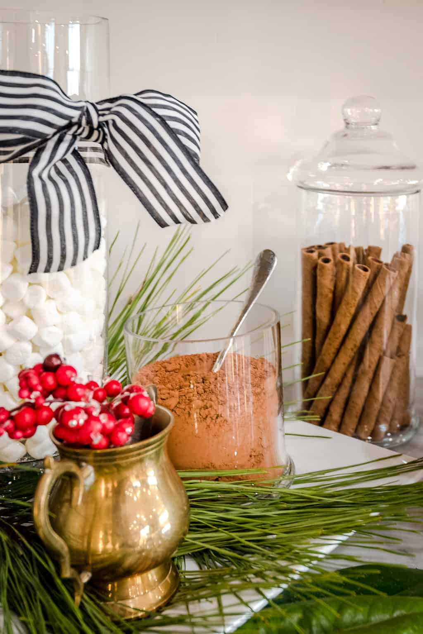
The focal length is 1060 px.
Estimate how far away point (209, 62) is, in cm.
83.5
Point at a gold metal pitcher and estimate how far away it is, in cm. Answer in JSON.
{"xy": [115, 519], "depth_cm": 51.4}
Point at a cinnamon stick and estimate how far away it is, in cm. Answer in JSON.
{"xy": [371, 359], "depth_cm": 77.9}
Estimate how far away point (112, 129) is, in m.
0.60
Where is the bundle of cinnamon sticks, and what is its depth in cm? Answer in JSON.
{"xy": [356, 339], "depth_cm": 77.6}
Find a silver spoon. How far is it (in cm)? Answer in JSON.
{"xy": [251, 298], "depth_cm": 68.1}
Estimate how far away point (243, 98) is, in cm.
85.2
